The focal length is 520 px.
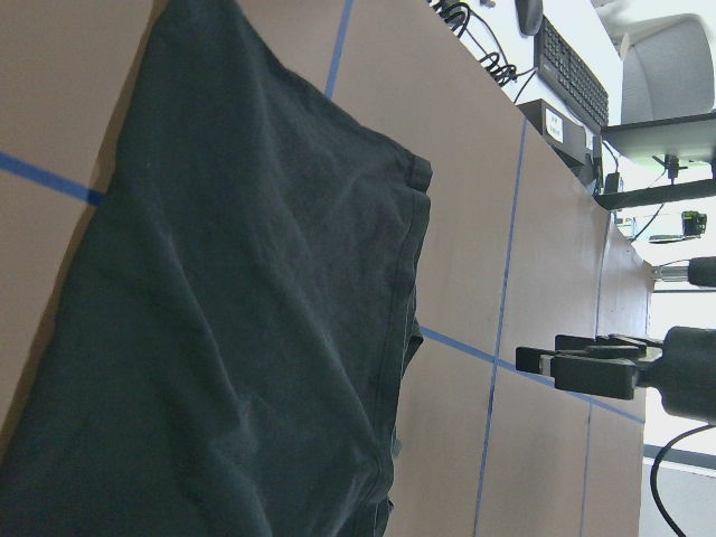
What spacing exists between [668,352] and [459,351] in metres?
0.283

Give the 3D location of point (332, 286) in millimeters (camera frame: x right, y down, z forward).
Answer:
(-24, 15, 492)

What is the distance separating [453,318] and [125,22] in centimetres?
47.6

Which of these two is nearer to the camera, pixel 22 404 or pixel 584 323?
pixel 22 404

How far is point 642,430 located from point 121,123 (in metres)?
1.361

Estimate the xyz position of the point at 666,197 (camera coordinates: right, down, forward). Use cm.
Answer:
(69.0, -16.6, 116.5)

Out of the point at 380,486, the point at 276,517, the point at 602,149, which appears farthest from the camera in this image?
the point at 602,149

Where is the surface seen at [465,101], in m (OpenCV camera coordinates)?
(0.145, -0.231, 0.705)

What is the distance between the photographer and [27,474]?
0.988ft

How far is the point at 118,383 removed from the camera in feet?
1.119

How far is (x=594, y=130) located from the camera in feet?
4.513

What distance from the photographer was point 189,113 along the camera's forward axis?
388 mm

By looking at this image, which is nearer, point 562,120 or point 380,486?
point 380,486

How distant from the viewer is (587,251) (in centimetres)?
104.0

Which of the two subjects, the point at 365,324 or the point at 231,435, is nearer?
the point at 231,435

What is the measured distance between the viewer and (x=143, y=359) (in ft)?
1.162

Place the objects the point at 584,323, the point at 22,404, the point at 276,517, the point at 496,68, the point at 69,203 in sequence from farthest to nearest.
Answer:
the point at 584,323 > the point at 496,68 > the point at 276,517 > the point at 69,203 > the point at 22,404

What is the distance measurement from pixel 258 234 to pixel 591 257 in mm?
837

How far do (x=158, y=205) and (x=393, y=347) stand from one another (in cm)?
28.2

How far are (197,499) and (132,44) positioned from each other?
1.073 feet

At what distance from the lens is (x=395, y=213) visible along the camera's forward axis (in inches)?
22.03

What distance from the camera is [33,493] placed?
0.994ft

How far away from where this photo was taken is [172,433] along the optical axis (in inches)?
14.33
